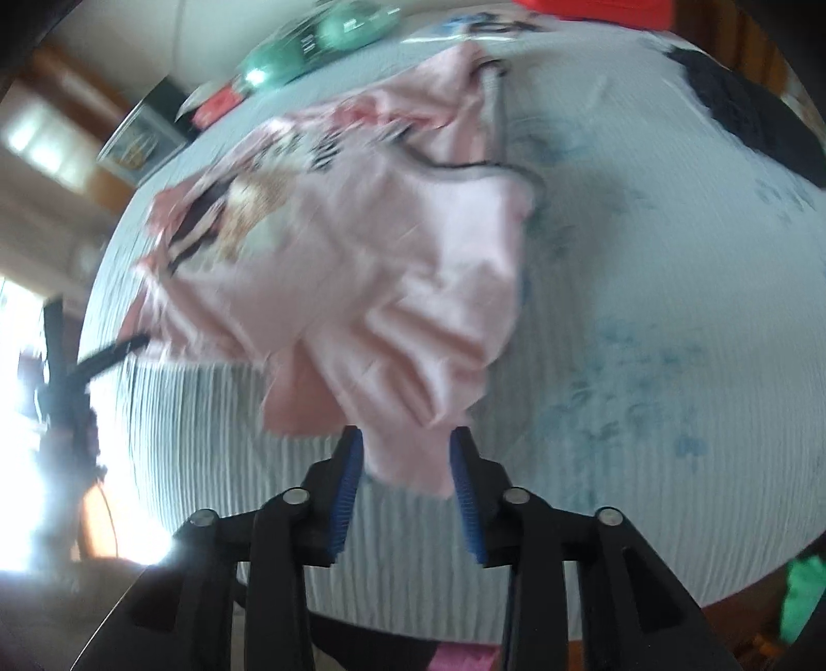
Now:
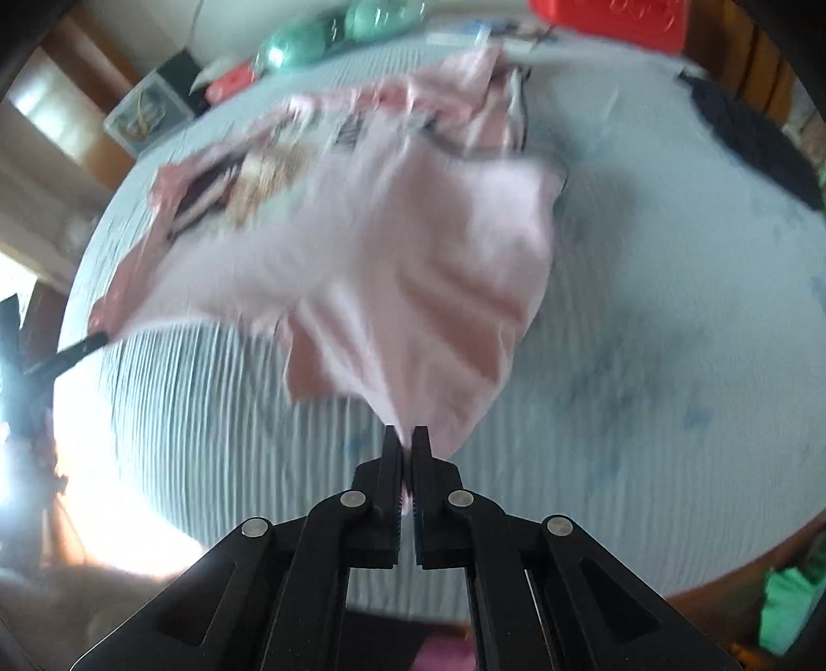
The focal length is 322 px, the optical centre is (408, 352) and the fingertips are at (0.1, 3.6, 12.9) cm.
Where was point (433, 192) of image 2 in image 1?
[409, 211]
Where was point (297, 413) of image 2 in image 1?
[284, 448]
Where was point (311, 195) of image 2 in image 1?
[292, 221]
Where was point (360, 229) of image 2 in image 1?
[339, 255]
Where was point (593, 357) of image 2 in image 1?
[570, 388]
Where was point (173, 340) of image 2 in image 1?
[176, 374]
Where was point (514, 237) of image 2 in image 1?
[483, 259]
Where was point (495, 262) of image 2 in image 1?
[463, 289]
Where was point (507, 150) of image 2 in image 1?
[480, 159]
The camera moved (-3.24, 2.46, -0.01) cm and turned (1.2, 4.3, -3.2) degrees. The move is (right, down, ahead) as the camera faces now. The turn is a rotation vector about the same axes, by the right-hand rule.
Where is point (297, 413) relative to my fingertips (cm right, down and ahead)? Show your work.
In image 1: (284, 448)
Lens distortion: too large to triangulate
Depth ≈ 19.5 cm
Right of the camera ≈ -7.2 cm
Down from the camera ≈ 3.9 cm
Offset = (right, down, depth) - fingertips = (-7.2, 3.9, 19.5) - (0.1, 3.6, 12.9) = (-7.3, 0.3, 6.6) cm
Is that point where the fingertips would close? no
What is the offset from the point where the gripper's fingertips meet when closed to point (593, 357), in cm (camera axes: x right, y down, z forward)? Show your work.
In image 1: (570, 388)
Lens distortion: too large to triangulate
Depth ≈ 16.4 cm
Right of the camera ≈ 10.7 cm
Down from the camera ≈ 0.3 cm
Offset = (right, down, depth) - fingertips = (10.7, 0.3, 16.4) - (0.1, 3.6, 12.9) = (10.6, -3.3, 3.5) cm
Is that point where the fingertips would close? no
